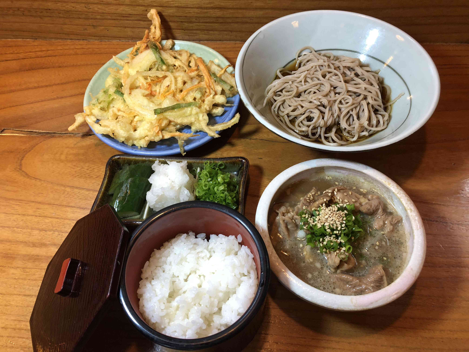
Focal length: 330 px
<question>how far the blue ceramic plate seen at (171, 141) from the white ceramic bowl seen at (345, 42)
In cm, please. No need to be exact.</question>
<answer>Approximately 21 cm.</answer>
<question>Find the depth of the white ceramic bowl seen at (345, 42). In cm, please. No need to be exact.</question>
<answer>Approximately 35 cm.</answer>
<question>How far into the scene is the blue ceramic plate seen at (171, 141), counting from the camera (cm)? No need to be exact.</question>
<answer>Approximately 36 cm.</answer>
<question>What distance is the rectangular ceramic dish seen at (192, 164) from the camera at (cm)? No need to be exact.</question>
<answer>Approximately 33 cm.</answer>
